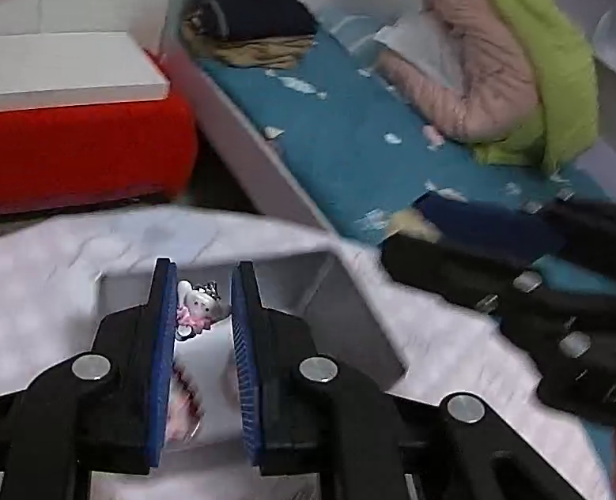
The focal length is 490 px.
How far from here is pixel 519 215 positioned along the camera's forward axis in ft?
0.56

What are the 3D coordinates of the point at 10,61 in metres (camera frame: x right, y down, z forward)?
(-0.682, -0.423, 0.906)

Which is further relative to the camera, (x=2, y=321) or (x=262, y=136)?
(x=262, y=136)

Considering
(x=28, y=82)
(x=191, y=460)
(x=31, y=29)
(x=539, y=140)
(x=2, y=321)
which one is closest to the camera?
(x=191, y=460)

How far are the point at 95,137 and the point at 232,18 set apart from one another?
44.5 cm

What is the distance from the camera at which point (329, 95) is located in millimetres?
1213

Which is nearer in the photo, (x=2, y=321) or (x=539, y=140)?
(x=2, y=321)

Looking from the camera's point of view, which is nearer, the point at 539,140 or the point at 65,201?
the point at 65,201

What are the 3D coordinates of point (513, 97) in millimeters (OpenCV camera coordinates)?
(561, -368, 1164)

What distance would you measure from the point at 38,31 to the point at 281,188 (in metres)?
0.78

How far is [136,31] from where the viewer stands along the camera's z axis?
47.78 inches

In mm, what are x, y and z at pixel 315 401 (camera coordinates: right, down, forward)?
(2, 26, 80)

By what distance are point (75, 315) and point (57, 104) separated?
84.2 centimetres

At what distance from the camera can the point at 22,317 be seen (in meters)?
0.25

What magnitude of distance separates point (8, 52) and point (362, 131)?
35.14 inches

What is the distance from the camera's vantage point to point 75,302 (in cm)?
27.3

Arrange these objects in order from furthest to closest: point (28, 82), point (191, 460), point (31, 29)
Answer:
1. point (31, 29)
2. point (28, 82)
3. point (191, 460)

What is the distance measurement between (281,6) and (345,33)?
406 millimetres

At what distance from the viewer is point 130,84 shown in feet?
3.31

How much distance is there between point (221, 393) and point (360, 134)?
94.7 centimetres

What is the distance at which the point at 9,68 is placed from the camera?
89.0 centimetres

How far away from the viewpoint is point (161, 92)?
106.2 centimetres

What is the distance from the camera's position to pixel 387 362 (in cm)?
26.0
